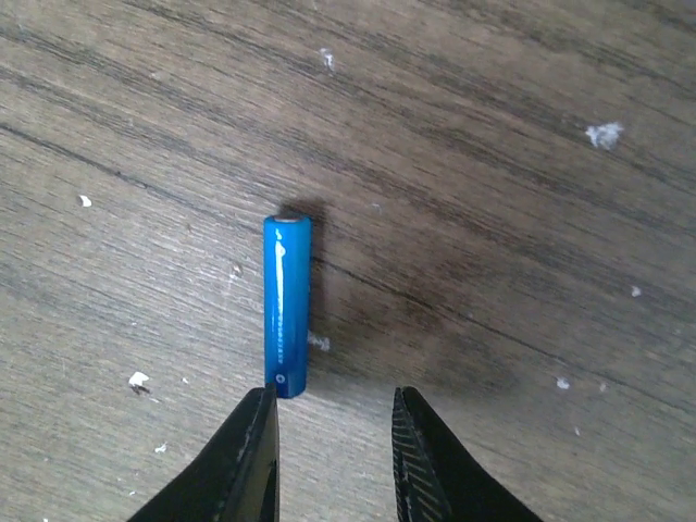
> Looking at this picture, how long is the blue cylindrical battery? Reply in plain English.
The estimated length of the blue cylindrical battery is 0.043 metres.
